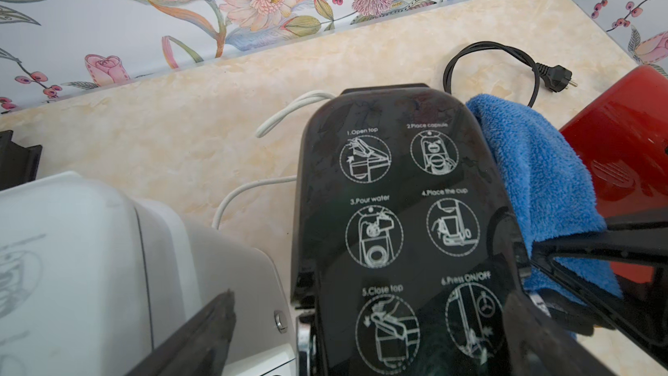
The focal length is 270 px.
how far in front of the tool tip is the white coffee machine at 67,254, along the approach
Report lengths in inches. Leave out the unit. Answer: 0.5
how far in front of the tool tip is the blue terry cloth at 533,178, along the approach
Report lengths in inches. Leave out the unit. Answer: 2.9
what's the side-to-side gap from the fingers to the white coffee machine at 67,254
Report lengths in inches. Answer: 4.5 left
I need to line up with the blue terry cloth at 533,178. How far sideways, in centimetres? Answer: 9.5 right
